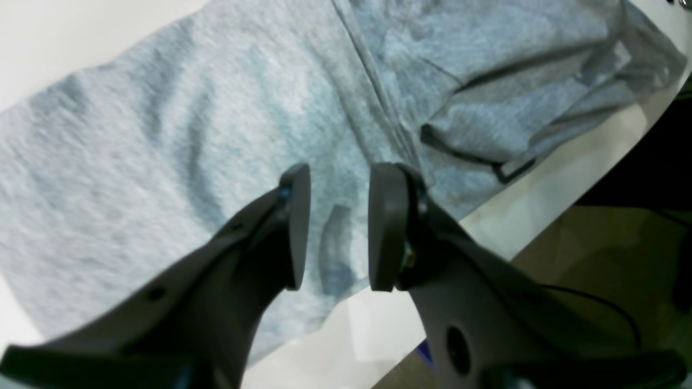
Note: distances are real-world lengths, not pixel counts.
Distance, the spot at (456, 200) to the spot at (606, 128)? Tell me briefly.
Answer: They're about 16.3 cm apart.
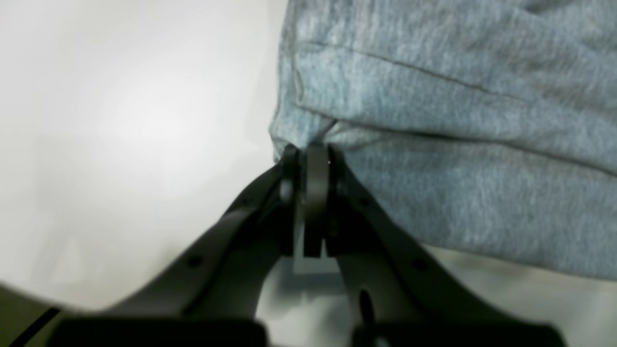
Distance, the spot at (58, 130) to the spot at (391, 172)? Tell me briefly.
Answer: They're about 15.3 cm apart.
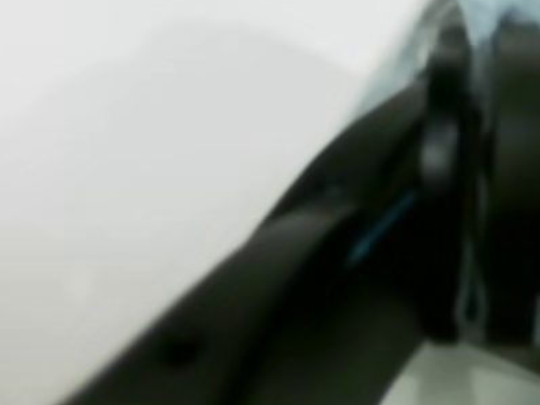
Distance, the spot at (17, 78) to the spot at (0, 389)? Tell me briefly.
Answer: They're about 6.7 cm apart.
